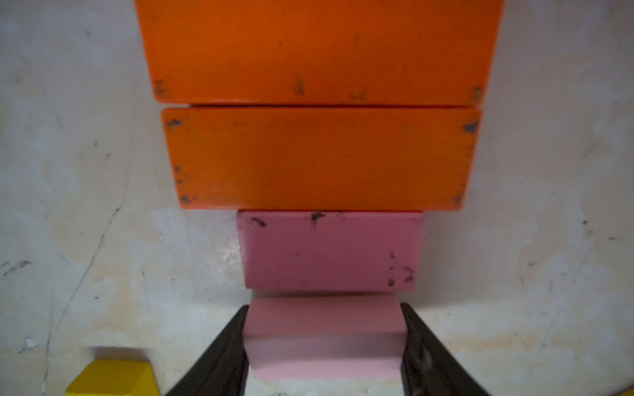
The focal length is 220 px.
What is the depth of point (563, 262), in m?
0.10
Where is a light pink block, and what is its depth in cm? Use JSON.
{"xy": [325, 337], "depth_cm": 8.1}
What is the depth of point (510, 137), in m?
0.08
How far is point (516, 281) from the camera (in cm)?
9.8
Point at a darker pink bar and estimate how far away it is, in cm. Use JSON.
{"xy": [329, 252], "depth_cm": 7.7}
